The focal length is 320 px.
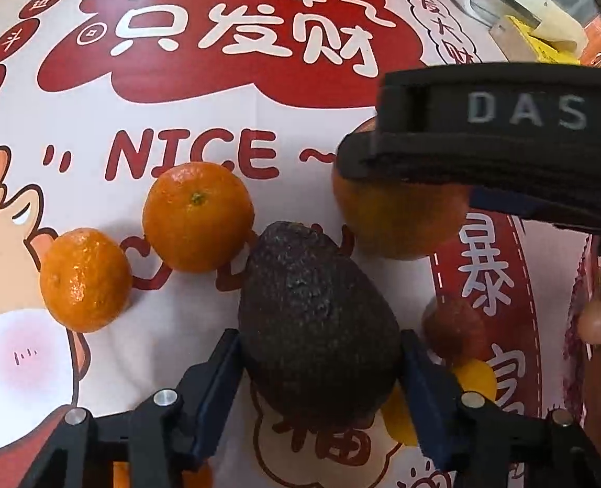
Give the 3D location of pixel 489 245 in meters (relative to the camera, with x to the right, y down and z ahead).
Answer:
(0.128, 0.000, 0.192)

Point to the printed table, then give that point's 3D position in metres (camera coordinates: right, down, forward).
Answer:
(211, 121), at (-0.050, -0.069, 0.166)

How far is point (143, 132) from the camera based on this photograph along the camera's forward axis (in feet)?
0.505

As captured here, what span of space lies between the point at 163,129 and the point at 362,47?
6.81 inches

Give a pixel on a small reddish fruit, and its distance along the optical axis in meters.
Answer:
(455, 329), 0.139 meters

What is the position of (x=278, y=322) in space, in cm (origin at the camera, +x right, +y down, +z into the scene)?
(-0.7, 2.4, 9.5)

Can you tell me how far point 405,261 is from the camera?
169 millimetres

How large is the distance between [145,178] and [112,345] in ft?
0.269

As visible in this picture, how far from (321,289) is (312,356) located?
0.021m

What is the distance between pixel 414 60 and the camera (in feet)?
0.788

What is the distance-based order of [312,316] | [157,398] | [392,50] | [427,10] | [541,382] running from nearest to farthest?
[157,398], [312,316], [541,382], [392,50], [427,10]

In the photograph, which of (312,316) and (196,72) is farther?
(196,72)

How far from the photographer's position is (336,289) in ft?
0.326

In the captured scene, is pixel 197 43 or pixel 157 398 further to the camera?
pixel 197 43

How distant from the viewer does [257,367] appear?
0.097 meters

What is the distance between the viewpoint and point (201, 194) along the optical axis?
4.54 inches

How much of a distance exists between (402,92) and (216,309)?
0.114 meters

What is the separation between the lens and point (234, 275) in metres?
0.144

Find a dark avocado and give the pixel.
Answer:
[316,319]

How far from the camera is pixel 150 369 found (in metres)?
0.120

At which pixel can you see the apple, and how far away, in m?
(396, 219), 0.134 m
